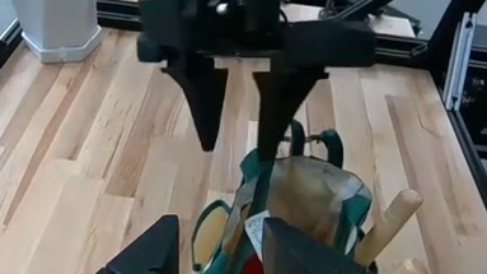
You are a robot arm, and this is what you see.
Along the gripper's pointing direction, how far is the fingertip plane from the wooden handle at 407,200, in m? About 0.173 m along the axis.
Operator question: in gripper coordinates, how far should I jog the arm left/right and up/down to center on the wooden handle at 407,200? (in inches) Shift 5.9 in right and 2.6 in down.
